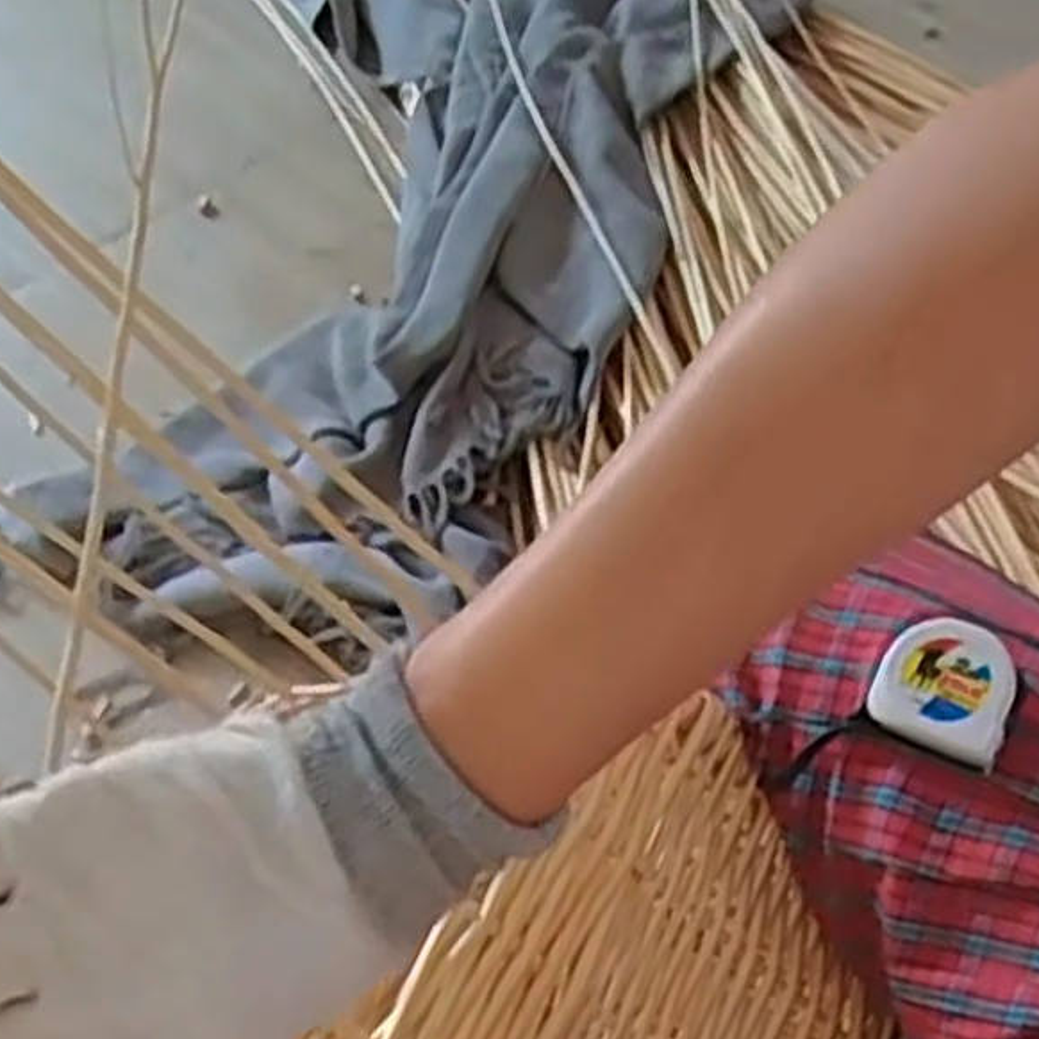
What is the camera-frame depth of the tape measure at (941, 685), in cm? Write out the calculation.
Edge pixels: (880, 660), (1010, 713)
Real size parallel to the image plane ≈ 5.6 cm
Apparent size = √((1010 - 880)² + (713 - 660)²) = 140 px
Focal length ≈ 1410 px
Depth = focal length × real size / apparent size = 1410 × 5.6 / 140 = 56.4 cm
